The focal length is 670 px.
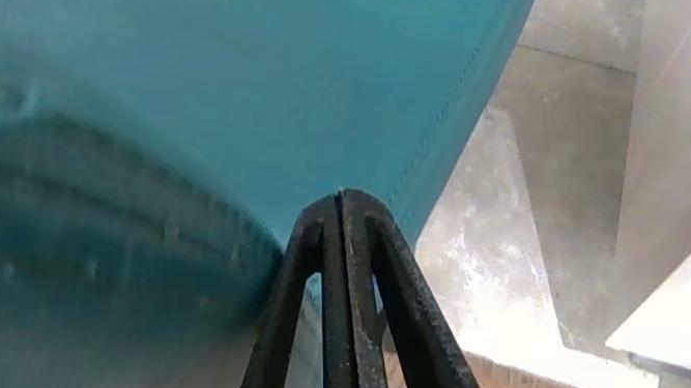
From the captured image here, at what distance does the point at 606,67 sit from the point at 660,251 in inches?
19.49

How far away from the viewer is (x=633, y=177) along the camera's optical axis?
3.300ft

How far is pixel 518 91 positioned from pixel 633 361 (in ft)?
1.601

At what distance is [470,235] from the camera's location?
0.973 metres

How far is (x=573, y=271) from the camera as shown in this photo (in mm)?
945

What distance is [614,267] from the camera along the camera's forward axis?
952 mm

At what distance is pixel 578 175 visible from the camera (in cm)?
105.1

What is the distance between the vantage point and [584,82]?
46.34 inches

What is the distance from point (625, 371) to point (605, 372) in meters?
0.025

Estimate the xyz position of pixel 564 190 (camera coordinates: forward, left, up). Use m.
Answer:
(1.032, -0.328, 0.004)

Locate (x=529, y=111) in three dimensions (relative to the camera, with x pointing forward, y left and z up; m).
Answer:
(1.130, -0.302, 0.135)

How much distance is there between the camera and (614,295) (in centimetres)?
92.0

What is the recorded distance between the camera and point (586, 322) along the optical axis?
89.8cm

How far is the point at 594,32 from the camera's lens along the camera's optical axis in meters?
1.263

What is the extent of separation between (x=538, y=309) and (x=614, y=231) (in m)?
0.186

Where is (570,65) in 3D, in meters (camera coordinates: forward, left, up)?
(1.201, -0.388, 0.221)
